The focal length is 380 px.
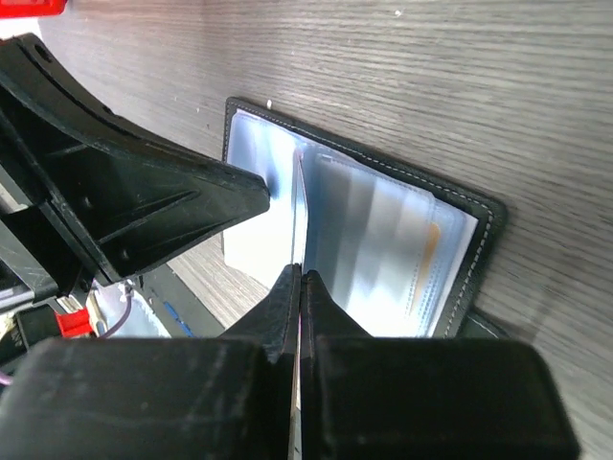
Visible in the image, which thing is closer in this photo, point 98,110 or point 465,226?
point 465,226

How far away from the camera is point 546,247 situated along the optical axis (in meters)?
0.107

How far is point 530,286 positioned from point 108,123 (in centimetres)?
17.1

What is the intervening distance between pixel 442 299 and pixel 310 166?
0.078 m

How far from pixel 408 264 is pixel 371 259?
18 millimetres

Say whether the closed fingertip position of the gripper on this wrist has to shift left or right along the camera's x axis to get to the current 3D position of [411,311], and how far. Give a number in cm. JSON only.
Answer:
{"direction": "right", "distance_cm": 4.3}

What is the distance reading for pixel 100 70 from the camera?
1.265 ft

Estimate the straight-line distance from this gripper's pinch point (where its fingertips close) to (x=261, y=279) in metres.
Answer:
0.083

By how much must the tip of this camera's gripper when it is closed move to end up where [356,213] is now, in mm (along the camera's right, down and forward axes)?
(23, -25, 5)

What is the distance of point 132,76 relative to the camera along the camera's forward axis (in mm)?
319

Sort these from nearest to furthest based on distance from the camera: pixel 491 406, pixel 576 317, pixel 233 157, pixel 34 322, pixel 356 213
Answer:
pixel 491 406 → pixel 576 317 → pixel 356 213 → pixel 233 157 → pixel 34 322

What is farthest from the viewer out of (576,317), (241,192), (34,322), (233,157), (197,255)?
(34,322)

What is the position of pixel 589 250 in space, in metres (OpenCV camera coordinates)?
(0.075, 0.006, 0.099)

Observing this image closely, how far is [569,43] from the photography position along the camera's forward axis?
0.091 metres

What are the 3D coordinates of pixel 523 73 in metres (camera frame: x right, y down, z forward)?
(0.058, -0.042, 0.099)

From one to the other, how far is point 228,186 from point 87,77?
365mm

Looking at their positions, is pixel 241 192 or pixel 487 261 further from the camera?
pixel 241 192

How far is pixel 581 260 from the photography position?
0.330 ft

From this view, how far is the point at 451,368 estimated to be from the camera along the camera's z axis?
0.033 m

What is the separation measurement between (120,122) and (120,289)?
1.609 feet

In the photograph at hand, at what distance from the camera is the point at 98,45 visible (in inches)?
14.52

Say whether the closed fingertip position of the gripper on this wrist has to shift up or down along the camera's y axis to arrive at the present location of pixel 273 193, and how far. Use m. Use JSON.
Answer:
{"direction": "up", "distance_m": 0.037}

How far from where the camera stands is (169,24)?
0.245 metres

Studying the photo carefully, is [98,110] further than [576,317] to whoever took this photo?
Yes

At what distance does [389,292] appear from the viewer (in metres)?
0.153

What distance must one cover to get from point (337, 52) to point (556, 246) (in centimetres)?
10.3

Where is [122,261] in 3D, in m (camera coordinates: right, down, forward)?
(-0.085, 0.014, 0.171)
